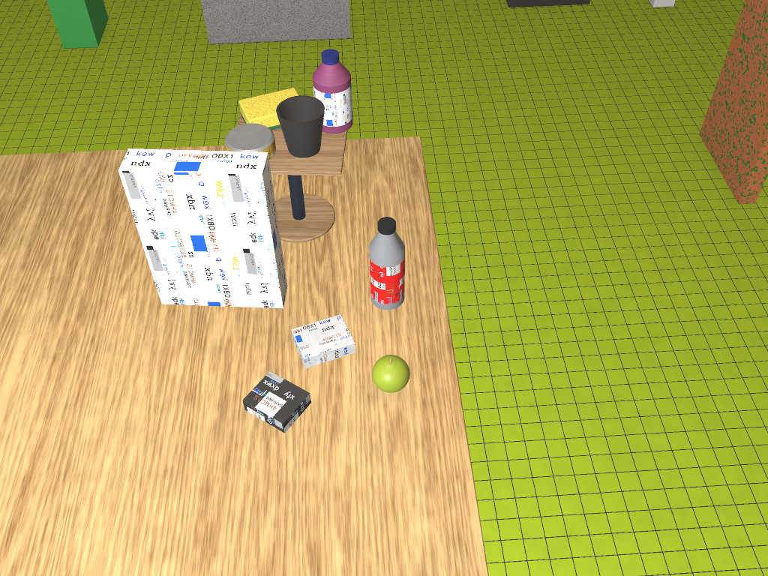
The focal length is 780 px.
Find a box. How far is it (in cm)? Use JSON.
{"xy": [323, 341], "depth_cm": 129.7}
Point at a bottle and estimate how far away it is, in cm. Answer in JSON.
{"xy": [334, 92], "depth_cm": 134.2}
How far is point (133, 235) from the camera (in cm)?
151.8
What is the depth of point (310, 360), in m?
1.28
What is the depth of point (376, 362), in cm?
124.6
